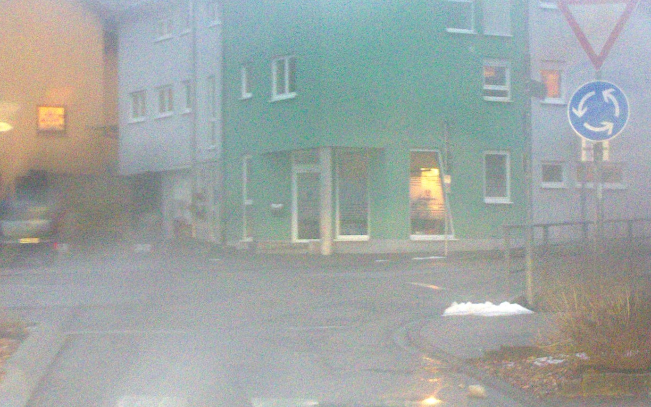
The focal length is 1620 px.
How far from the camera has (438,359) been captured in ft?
52.5

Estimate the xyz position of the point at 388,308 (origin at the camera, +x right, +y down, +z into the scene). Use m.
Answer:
(0.91, 1.53, 23.64)

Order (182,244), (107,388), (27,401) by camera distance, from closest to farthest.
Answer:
(27,401), (107,388), (182,244)

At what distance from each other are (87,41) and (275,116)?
53.9 feet

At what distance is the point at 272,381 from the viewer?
1332 cm

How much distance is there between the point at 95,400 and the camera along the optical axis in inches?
472

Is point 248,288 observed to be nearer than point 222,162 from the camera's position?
Yes

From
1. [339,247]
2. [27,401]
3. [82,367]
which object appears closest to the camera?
[27,401]

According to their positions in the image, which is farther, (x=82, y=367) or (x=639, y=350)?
(x=82, y=367)

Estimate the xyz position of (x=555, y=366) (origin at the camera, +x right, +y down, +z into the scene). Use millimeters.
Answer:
(2100, 1480, 14840)

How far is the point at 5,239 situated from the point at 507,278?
25.0 metres

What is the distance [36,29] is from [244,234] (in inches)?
635

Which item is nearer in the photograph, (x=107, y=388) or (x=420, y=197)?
(x=107, y=388)

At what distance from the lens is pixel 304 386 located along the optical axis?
44.0 feet

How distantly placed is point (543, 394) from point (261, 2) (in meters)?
34.7

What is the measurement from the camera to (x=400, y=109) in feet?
145

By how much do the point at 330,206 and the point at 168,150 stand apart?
10.1 meters

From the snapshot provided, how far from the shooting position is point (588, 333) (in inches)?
541

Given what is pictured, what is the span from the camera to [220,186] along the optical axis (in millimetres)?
50228

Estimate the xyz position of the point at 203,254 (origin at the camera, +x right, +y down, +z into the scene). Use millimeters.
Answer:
(-3478, 1462, 46001)

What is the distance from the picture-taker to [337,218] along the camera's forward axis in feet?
142

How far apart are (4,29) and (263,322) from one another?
40990 mm

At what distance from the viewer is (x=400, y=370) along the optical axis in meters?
15.2
